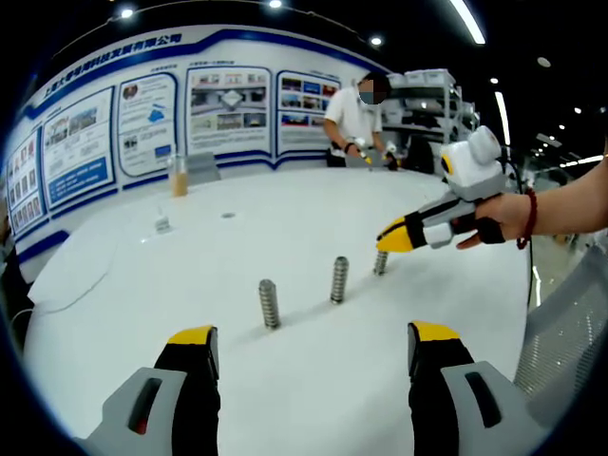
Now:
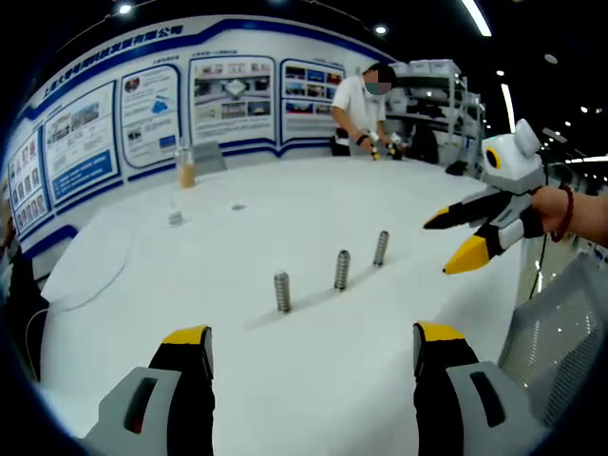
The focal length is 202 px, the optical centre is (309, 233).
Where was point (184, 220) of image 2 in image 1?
[172, 228]
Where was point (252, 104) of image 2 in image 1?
[248, 116]
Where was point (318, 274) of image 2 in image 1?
[312, 285]
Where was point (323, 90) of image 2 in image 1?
[319, 102]
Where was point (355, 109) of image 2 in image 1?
[349, 121]
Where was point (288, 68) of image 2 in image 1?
[284, 80]
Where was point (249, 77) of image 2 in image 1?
[245, 88]
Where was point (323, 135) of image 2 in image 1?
[319, 147]
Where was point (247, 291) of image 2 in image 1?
[231, 303]
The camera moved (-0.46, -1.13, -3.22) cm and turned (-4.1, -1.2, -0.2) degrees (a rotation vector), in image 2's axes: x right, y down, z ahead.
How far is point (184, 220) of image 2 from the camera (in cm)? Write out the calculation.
In image 1: (172, 228)
Lens distortion: too large to triangulate
Estimated depth ≈ 44.7 cm
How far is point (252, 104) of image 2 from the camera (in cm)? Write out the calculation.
In image 1: (248, 116)
Lens distortion: too large to triangulate
Estimated depth ≈ 180.3 cm
